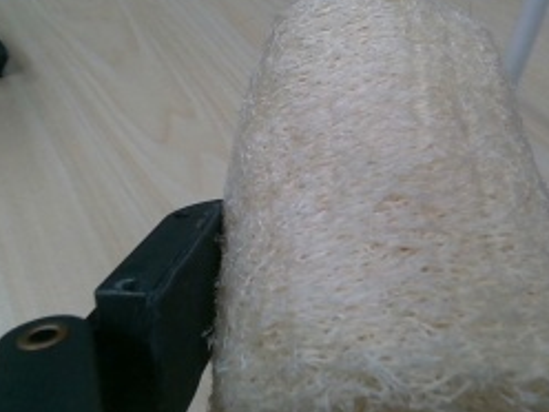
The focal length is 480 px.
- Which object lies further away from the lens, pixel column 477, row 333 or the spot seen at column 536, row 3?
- My answer is the spot seen at column 536, row 3.
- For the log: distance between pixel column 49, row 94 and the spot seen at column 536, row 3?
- They're about 10.4 inches apart.
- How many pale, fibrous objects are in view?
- There is one pale, fibrous object.
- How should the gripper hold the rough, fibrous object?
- Grip it gently but firmly around its sides.
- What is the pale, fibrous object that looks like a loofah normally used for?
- A loofah is normally used for scrubbing skin or cleaning dishes.
